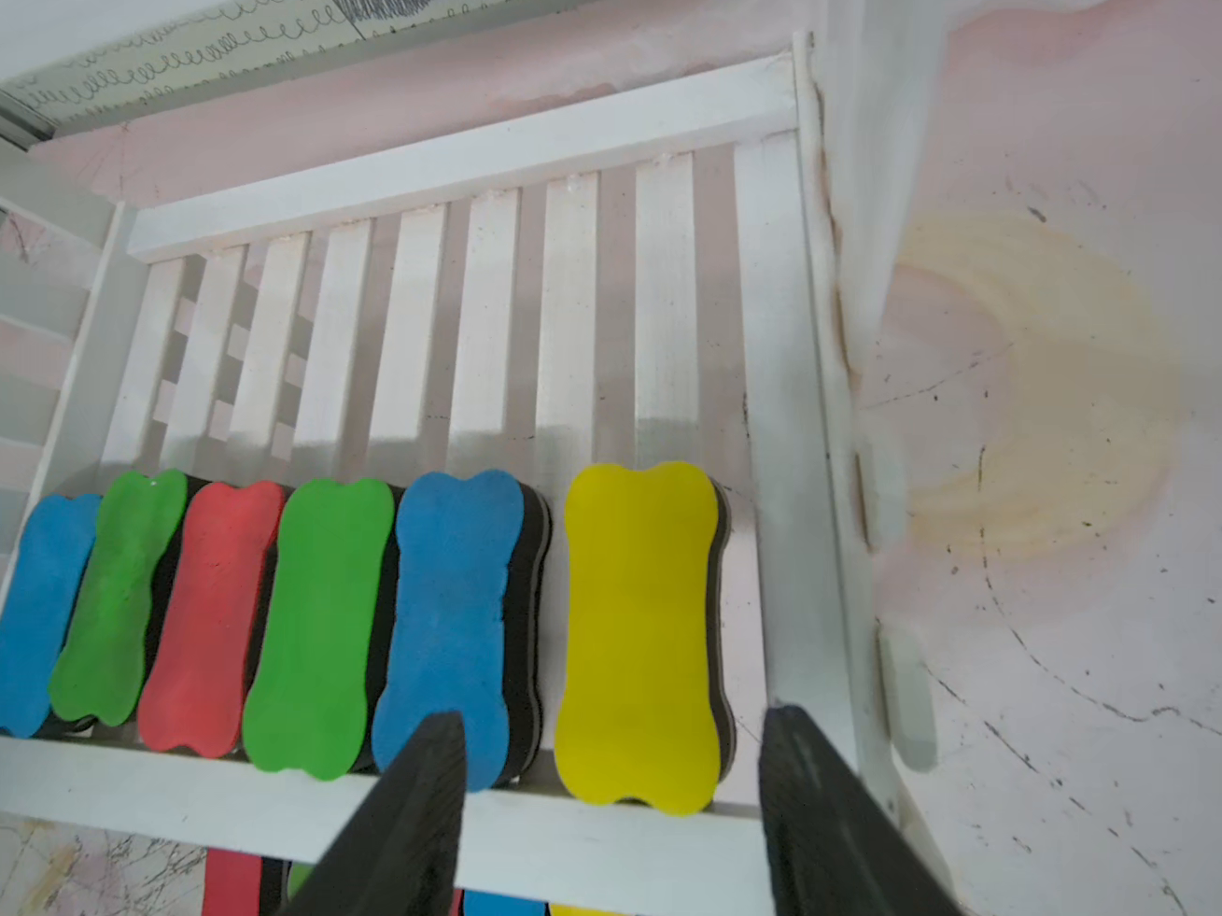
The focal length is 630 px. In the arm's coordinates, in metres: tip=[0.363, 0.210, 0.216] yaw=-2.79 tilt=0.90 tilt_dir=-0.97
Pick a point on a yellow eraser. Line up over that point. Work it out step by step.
Yellow eraser: pixel (639, 613)
Going straight down, the gripper lands at: (674, 720)
Error right in the image ≈ -0.007 m
Error up in the image ≈ 0.019 m
Image right, in the arm's axes = (cos(yaw), sin(yaw)) = (cos(-2.79), sin(-2.79)) = (-0.939, -0.344)
Image up, in the arm's axes = (-sin(yaw), cos(yaw)) = (0.344, -0.939)
Move = error right * image right + error up * image up = -0.007 * (-0.939, -0.344) + 0.019 * (0.344, -0.939) = (0.013, -0.015) m
New position = tip + move = (0.363, 0.210) + (0.013, -0.015) = (0.376, 0.195) m
Length of the move = sqrt(0.013^2 + (-0.015)^2) = 0.01985 m
Lined up before the move (within 0.02 m)? 0.01985 < 0.02, so yes
